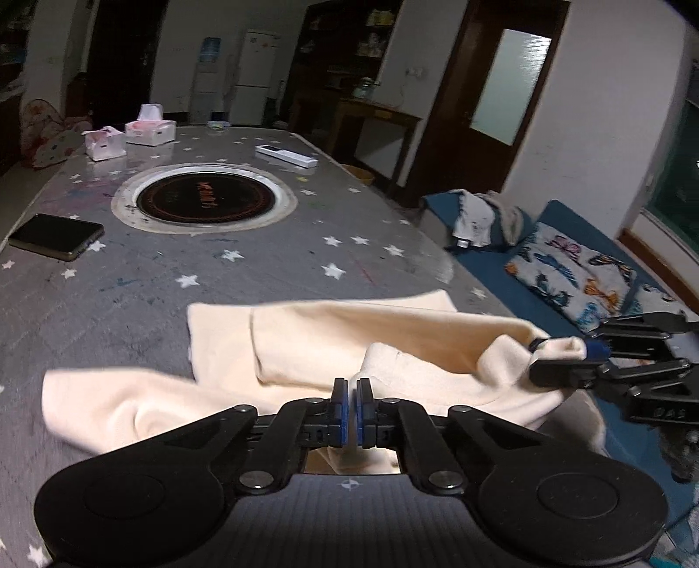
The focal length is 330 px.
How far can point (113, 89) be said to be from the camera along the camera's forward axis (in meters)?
2.726

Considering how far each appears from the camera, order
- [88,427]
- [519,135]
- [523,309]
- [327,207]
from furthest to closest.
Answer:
[519,135] > [523,309] > [327,207] > [88,427]

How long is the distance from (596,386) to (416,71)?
292.6 centimetres

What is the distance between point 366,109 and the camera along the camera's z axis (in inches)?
80.01

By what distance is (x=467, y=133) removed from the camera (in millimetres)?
2203

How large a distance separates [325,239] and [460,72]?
2.461 metres

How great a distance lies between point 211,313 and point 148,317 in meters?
0.066

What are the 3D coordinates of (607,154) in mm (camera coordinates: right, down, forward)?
(1400, -841, 1215)

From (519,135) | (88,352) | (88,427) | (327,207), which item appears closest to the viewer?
(88,427)

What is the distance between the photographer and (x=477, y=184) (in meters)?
2.225

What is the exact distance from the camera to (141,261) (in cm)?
30.8

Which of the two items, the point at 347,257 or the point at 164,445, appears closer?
the point at 164,445

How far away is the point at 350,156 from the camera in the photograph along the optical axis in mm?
3152

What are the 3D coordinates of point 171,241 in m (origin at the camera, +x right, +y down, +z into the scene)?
(-0.220, -0.080, 0.349)

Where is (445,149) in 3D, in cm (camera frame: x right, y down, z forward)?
(77.5, -130.6, 238.4)

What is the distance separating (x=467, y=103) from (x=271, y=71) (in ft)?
9.682

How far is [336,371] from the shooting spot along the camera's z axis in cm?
25.2

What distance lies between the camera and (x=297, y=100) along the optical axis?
234.8 cm

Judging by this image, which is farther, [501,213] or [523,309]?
[501,213]

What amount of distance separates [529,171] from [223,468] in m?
2.150

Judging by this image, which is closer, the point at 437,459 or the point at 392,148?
the point at 437,459

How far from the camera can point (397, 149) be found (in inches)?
101.90

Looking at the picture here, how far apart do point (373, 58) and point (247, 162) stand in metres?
3.064
